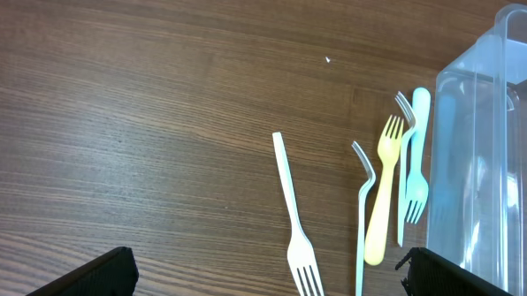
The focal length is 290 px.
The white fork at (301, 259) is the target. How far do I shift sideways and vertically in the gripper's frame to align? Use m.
0.028 m right / 0.137 m down
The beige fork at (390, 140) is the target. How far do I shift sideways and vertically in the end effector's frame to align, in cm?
12.9 cm right / 4.7 cm down
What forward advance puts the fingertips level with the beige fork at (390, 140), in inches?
about 8.8 in
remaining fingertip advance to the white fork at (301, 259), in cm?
about 13.7 cm
